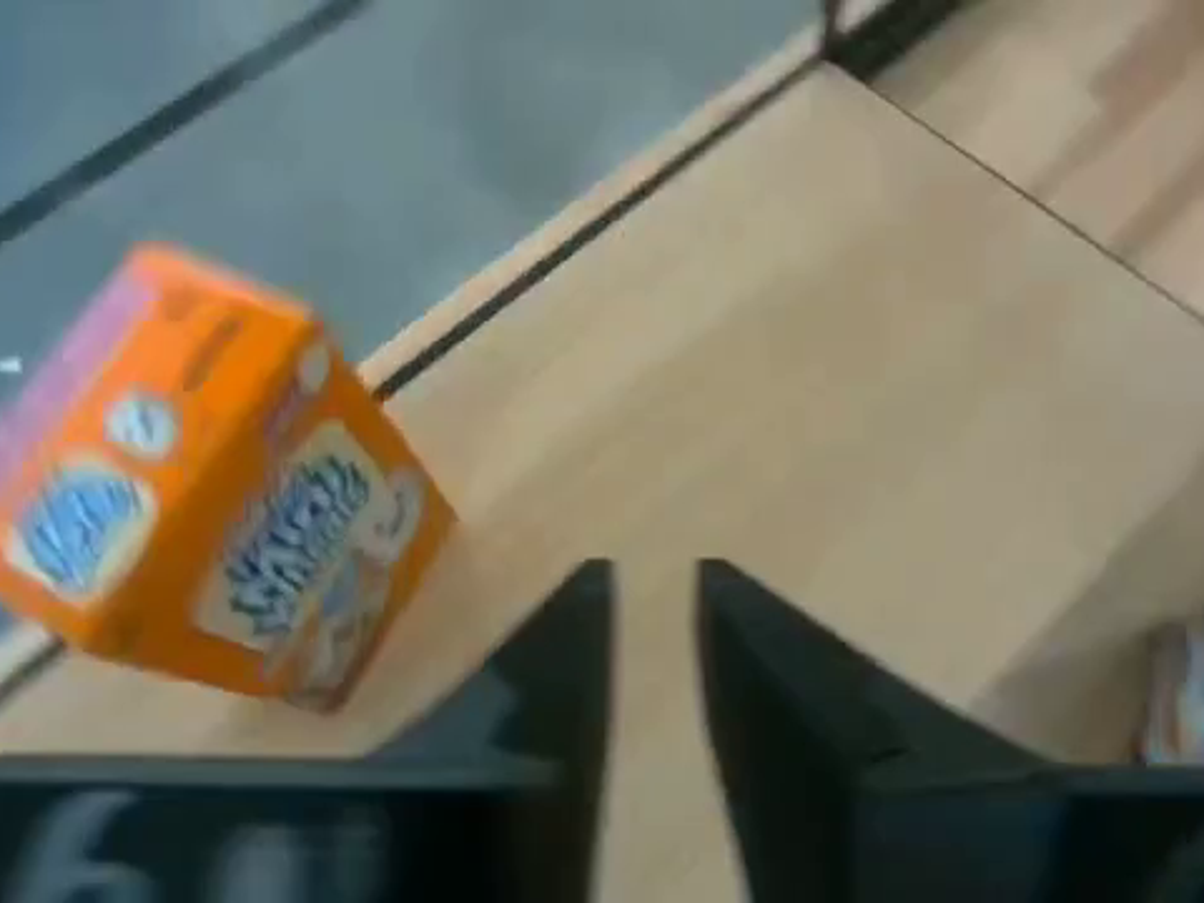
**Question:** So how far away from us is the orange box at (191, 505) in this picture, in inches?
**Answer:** 5.4 inches.

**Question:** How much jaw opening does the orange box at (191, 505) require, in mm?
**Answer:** Close to 67 millimeters.

